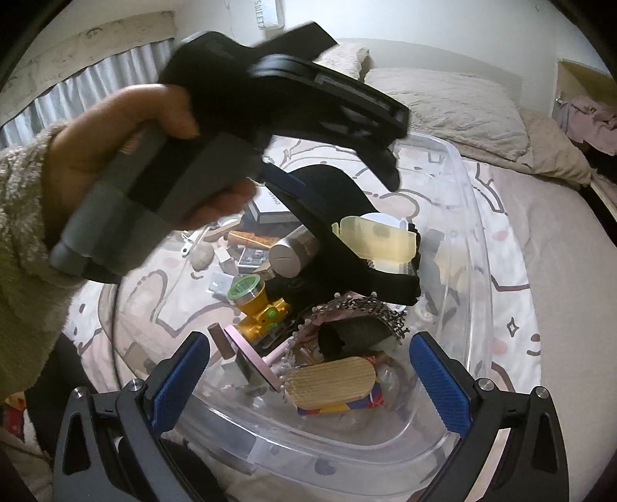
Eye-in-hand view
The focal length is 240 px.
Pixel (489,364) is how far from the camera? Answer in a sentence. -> Pixel (489,364) is at a depth of 23.7 centimeters.
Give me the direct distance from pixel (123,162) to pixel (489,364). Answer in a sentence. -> From pixel (123,162) to pixel (489,364) it is 40.6 centimeters.
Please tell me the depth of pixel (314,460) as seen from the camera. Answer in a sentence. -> In camera coordinates, pixel (314,460) has a depth of 20.2 centimeters.
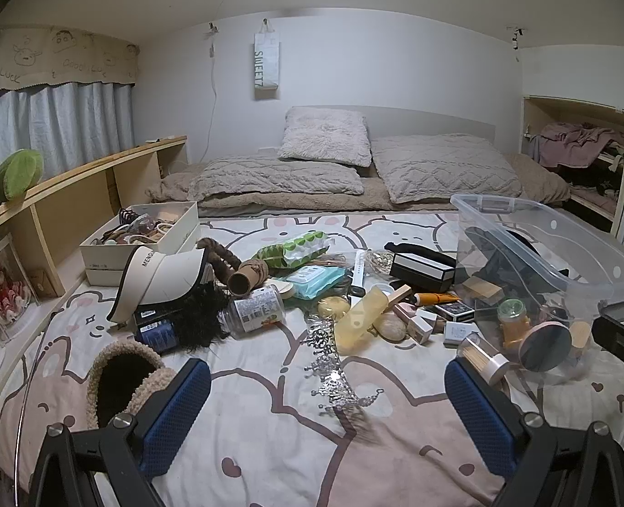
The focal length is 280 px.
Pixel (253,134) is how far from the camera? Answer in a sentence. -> Pixel (253,134) is at a depth of 133.3 centimeters.
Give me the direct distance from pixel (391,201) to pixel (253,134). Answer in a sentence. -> From pixel (391,201) to pixel (253,134) it is 78.9 centimeters.
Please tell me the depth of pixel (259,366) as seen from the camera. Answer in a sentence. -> In camera coordinates, pixel (259,366) has a depth of 40.0 centimeters.
